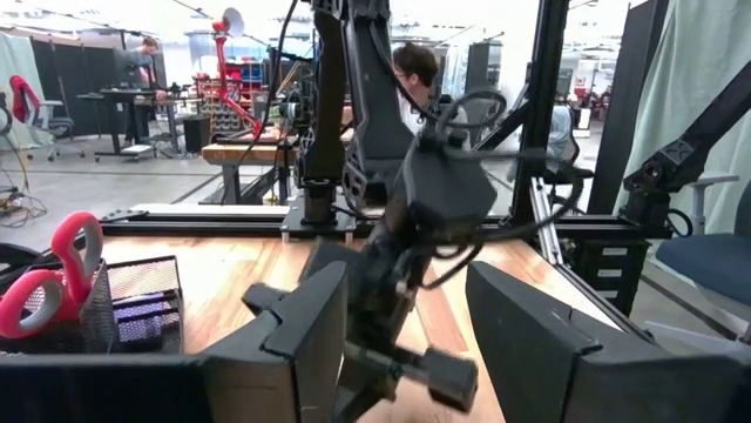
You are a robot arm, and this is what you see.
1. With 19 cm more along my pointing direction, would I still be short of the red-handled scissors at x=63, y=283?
No
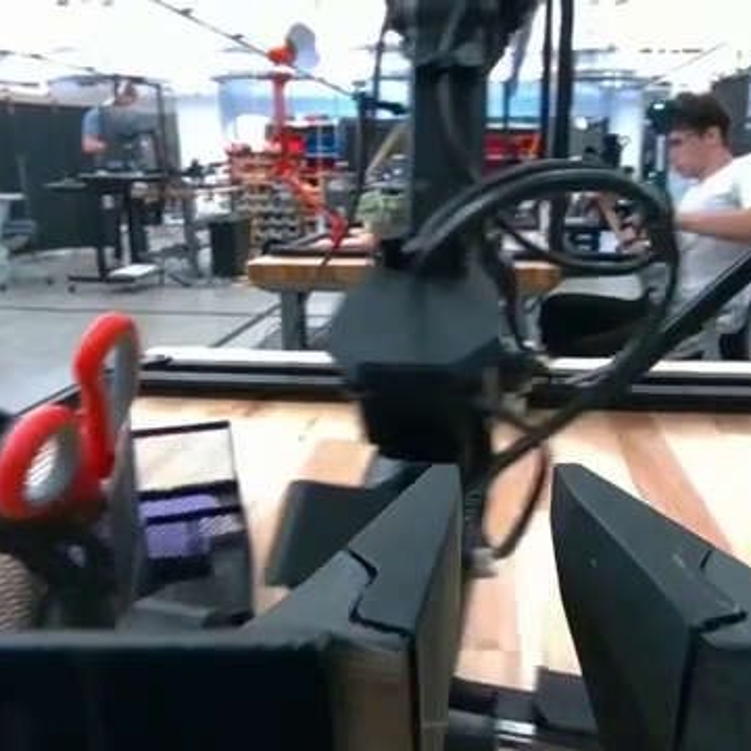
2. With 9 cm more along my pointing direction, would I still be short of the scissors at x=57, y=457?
Yes
